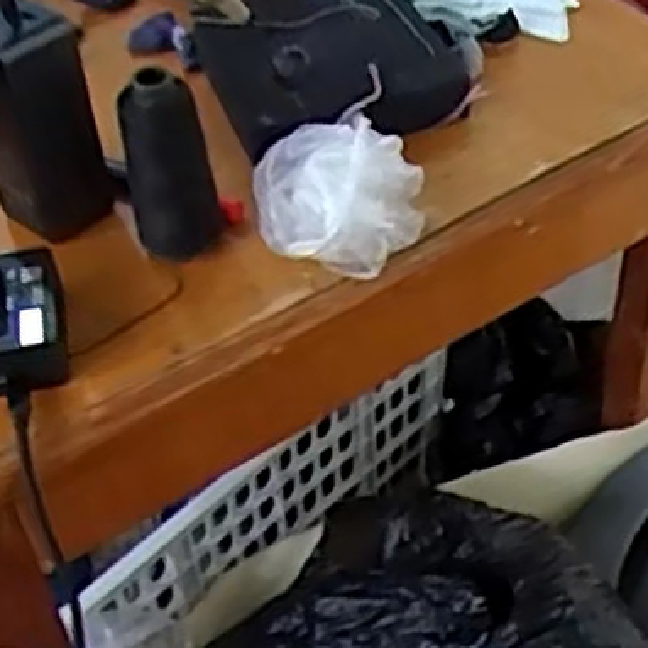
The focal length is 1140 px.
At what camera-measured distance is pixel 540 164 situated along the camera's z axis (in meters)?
0.711

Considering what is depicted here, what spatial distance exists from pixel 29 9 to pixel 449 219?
274 millimetres

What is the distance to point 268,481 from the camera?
1025 millimetres

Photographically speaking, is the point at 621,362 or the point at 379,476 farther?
the point at 379,476

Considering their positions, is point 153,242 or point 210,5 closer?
point 153,242

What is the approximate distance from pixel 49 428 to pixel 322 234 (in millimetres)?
183

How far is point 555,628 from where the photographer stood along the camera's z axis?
82.8 cm

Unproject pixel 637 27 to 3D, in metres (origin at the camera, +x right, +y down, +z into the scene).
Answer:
(0.223, -0.211, 0.806)

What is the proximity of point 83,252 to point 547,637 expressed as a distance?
0.431 m

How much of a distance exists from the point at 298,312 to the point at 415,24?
27.6 centimetres

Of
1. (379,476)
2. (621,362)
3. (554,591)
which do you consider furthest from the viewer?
(379,476)

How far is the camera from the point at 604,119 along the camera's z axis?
73.3 centimetres

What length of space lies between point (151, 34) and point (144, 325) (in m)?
0.308

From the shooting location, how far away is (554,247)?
29.87 inches

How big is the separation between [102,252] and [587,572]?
0.436m

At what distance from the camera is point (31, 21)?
0.687 meters

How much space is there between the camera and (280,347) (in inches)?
25.25

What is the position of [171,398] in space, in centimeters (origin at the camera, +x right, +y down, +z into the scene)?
(-8.3, 4.1, 63.5)

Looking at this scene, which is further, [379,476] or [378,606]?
[379,476]

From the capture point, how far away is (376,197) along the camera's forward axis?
0.653m

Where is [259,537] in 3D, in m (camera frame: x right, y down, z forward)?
(-0.059, 0.197, 1.056)

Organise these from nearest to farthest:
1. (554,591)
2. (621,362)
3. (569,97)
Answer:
(569,97)
(554,591)
(621,362)

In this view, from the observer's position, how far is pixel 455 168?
729 millimetres
